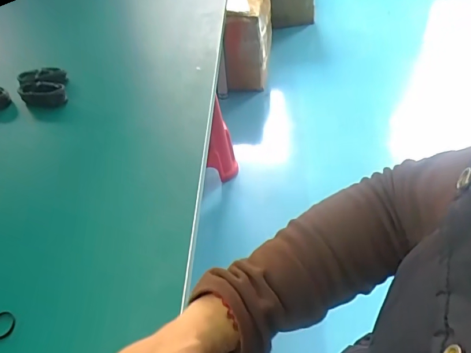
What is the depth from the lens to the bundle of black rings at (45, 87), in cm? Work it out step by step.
Edge pixels: (17, 79), (67, 79)
Actual size across the view ~ 7.7 cm
Size in pixels = 67 - 17 = 50 px
Focal length ~ 420 px
Depth = focal length * actual size / size in pixels = 420 * 7.7 / 50 = 64.7 cm
